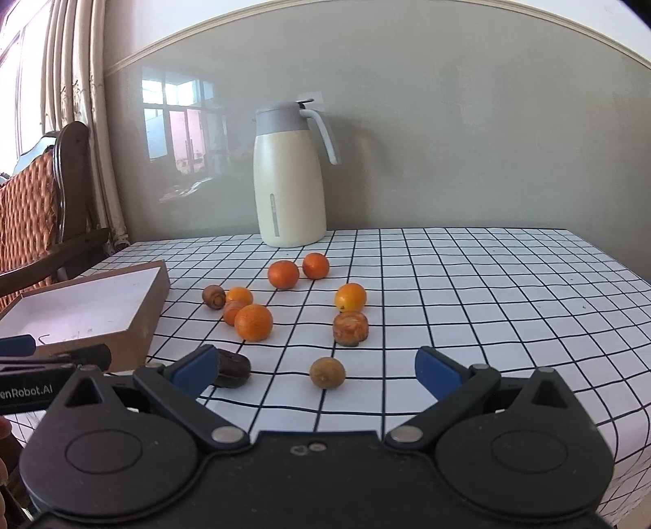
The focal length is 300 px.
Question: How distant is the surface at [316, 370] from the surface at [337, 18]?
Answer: 0.685 metres

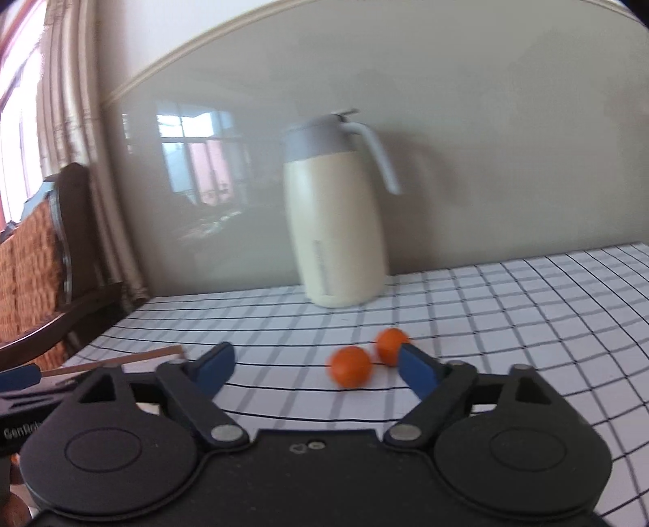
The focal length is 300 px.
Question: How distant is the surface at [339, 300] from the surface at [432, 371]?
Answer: 0.331 metres

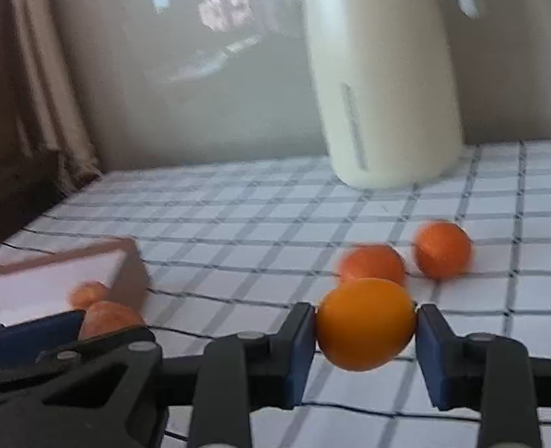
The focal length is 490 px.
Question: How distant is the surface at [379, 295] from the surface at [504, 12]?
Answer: 0.436 metres

